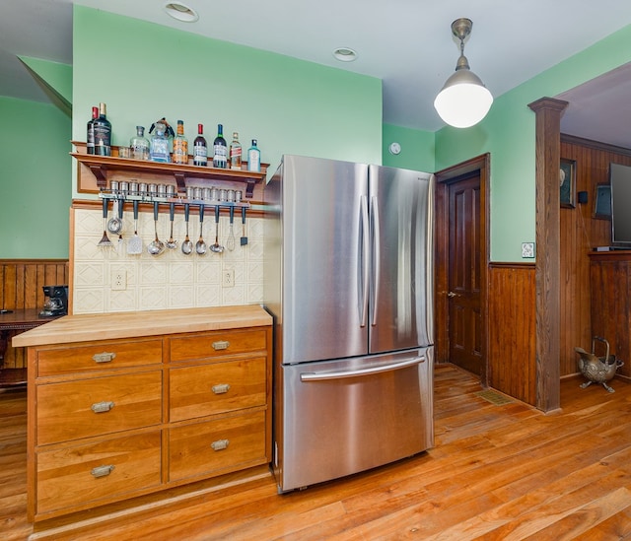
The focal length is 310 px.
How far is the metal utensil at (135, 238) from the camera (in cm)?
199.8
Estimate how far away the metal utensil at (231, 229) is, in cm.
224.4
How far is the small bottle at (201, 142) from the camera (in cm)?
204.9
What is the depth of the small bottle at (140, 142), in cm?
195.6
